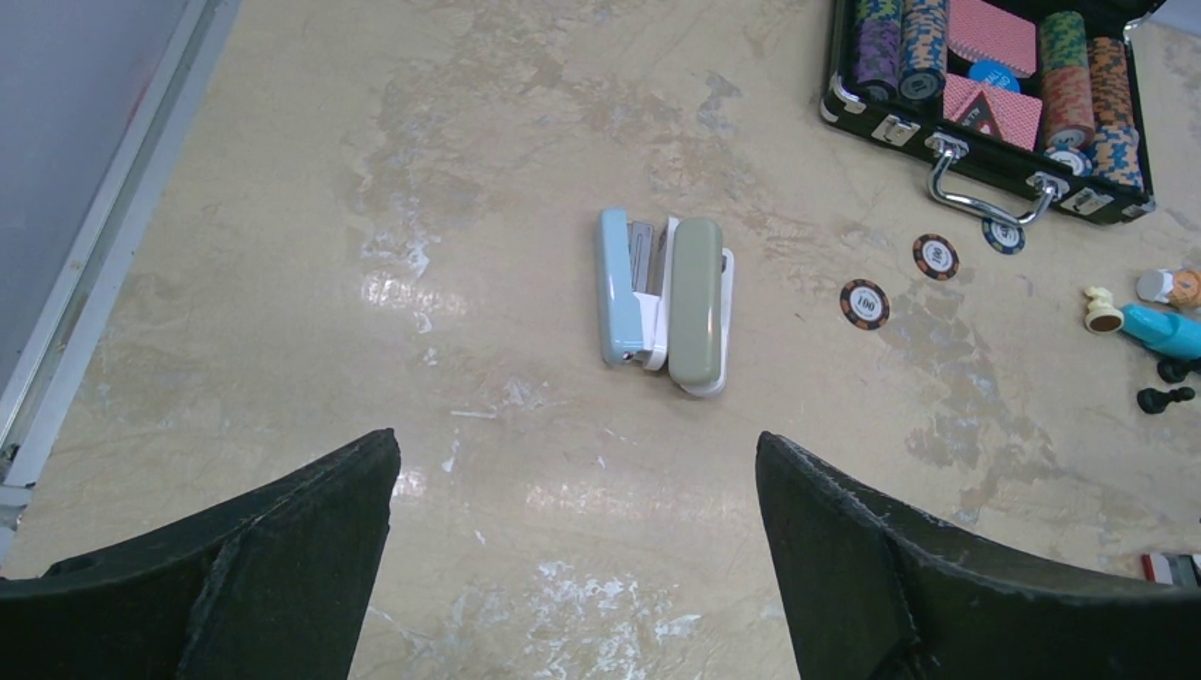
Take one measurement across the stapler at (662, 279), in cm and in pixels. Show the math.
Physical size ~ 9.9 cm
Endpoints: (656, 370), (667, 220)
Size in the image = sqrt((667 - 656)**2 + (370 - 220)**2) = 150 px
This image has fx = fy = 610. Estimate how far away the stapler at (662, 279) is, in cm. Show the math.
Depth = focal length * physical size / size in the image = 610 * 9.9 / 150 = 40.3 cm
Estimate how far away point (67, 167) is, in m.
0.365
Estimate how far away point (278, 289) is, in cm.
35.9
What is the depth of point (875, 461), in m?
0.412
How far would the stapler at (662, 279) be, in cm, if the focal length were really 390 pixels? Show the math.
Depth = focal length * physical size / size in the image = 390 * 9.9 / 150 = 25.7 cm
